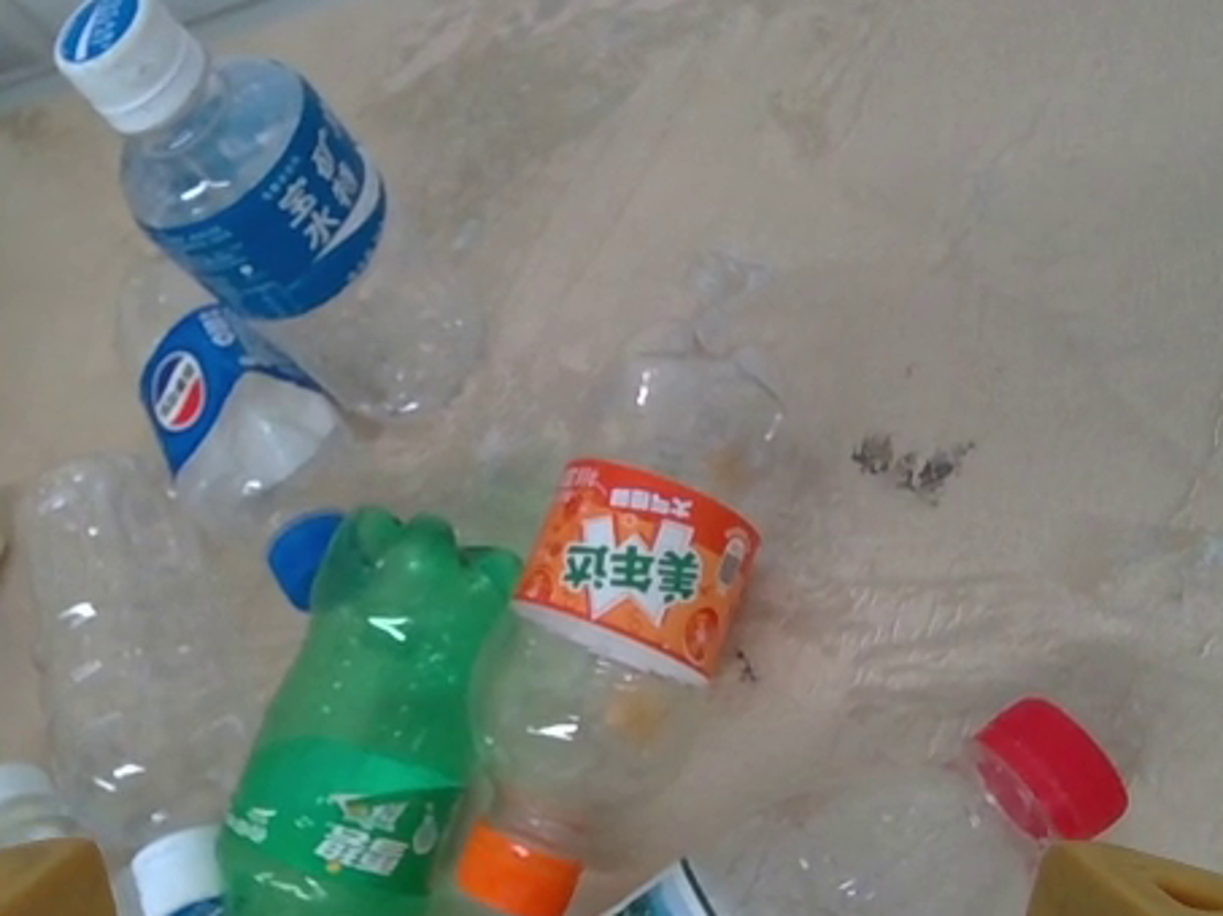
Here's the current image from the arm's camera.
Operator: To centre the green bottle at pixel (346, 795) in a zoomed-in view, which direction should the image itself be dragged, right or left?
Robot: right
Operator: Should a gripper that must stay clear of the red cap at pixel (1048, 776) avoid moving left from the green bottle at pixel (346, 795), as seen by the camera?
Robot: no
